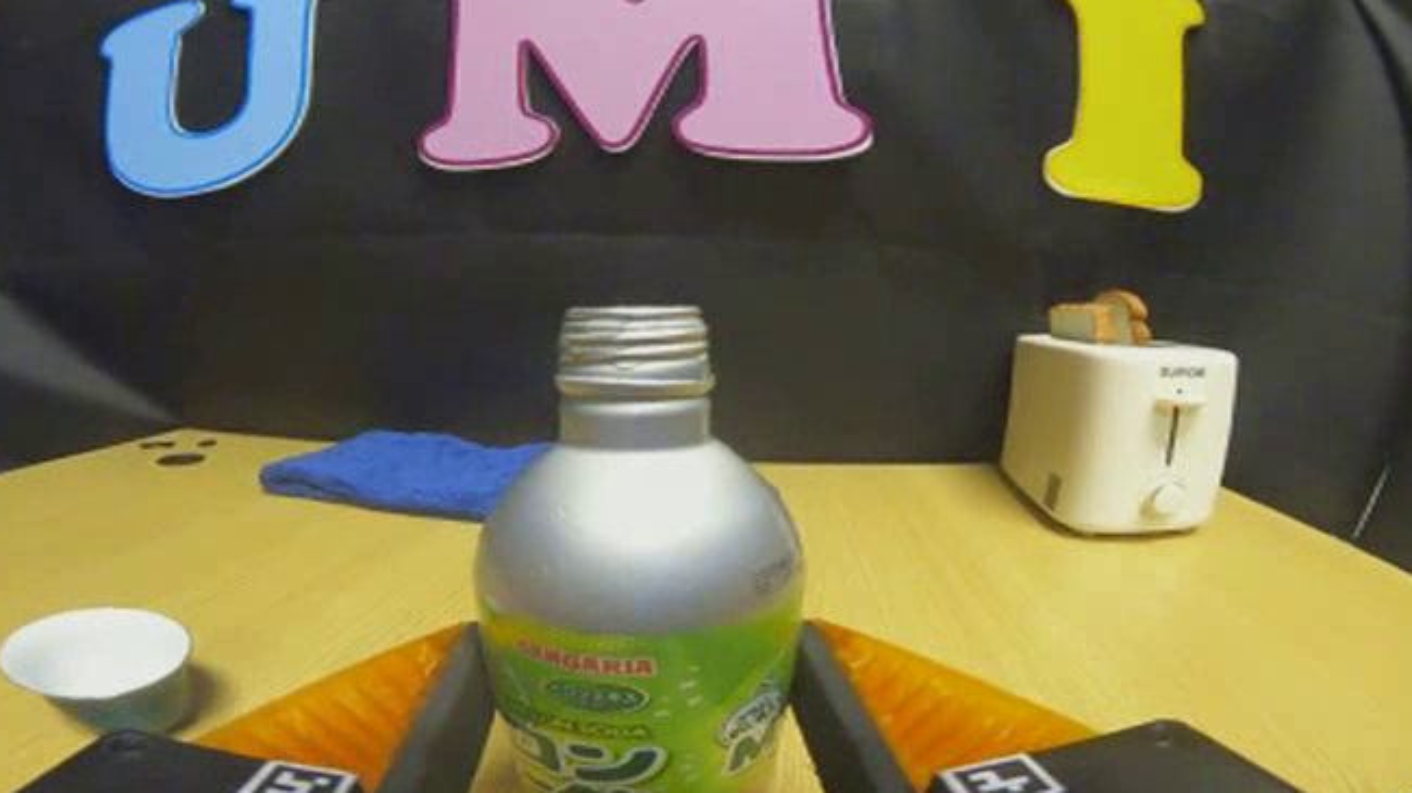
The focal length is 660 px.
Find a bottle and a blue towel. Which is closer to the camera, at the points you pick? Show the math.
Bottle: at (639, 542), depth ≈ 10.8 cm
Blue towel: at (398, 470), depth ≈ 54.7 cm
Comparison: 10.8 < 54.7
Closer: bottle
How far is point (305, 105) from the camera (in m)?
0.476
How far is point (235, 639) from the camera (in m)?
0.294
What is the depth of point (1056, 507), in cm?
42.3
